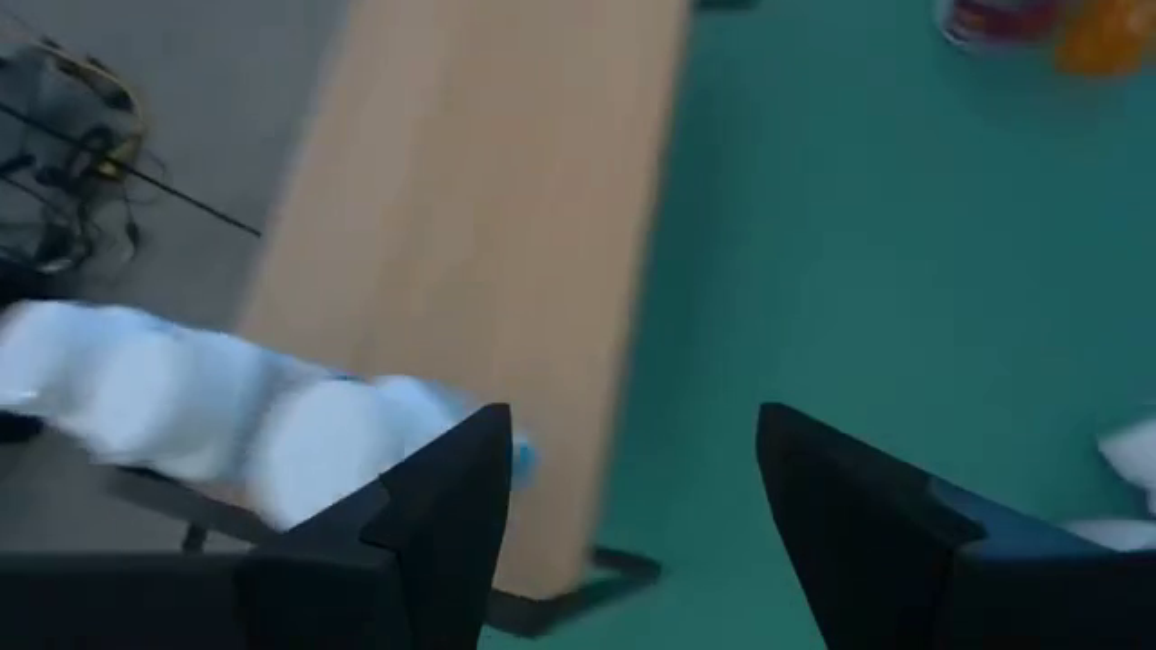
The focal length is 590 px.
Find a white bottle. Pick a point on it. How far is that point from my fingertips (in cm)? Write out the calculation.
Where the fingertips would meet: pixel (637, 432), depth ≈ 11.0 cm
White bottle: pixel (58, 334), depth ≈ 19.5 cm
Ahead = object depth − fingertip depth = 19.5 − 11.0 = 8.5 cm
Right of the fingertips ≈ -18.7 cm
Down from the fingertips ≈ -1.8 cm
Straight-line distance = √(ahead² + right² + down²) = √(8.5² + (-18.7)² + (-1.8)²) = 20.6 cm
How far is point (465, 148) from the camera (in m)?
0.27
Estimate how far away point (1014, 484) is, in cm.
28.7
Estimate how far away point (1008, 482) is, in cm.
28.8
